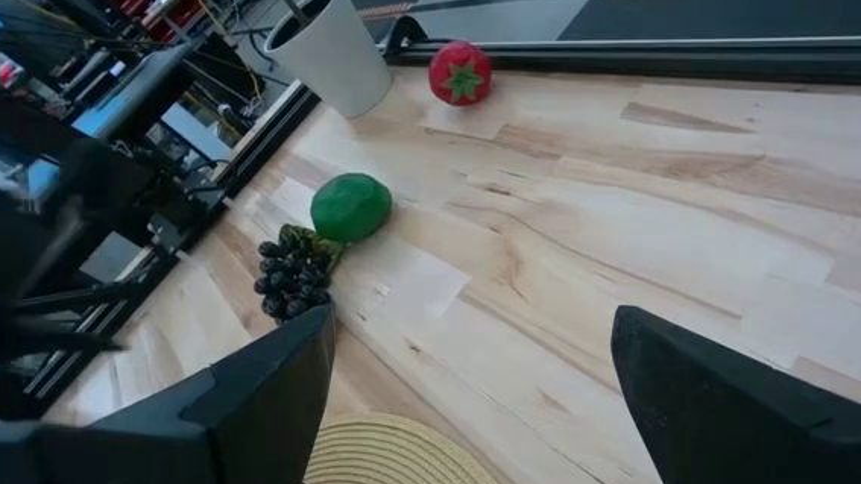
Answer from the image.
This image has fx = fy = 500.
[request] how far ahead of the gripper tips is the red strawberry-like fruit at (459,73) along its axis
Report lengths in cm.
[reply] 44.2
